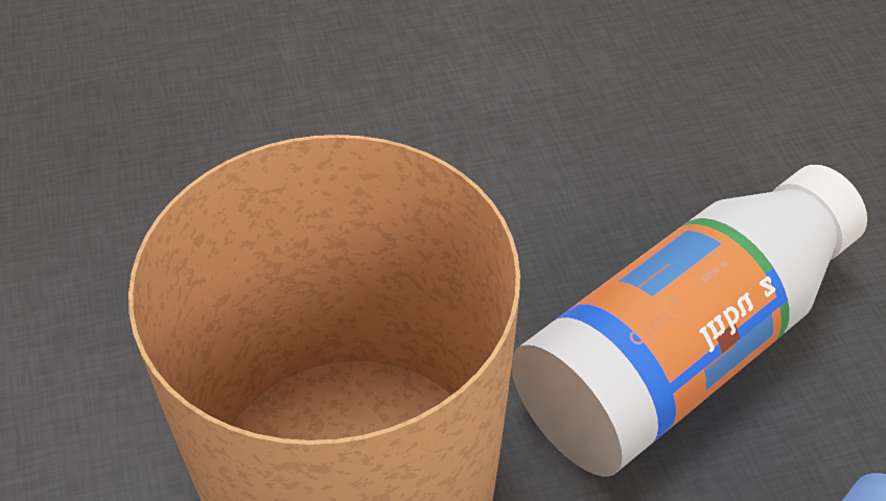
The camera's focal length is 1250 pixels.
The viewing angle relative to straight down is 39 degrees.
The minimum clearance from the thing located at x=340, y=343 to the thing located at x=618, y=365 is 0.5in.
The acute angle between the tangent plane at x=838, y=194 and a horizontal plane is 20 degrees.
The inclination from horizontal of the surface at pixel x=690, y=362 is 50 degrees.
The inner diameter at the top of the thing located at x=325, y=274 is 3.6in.
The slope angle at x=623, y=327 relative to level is 0 degrees.
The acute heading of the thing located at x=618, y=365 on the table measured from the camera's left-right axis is 41 degrees.
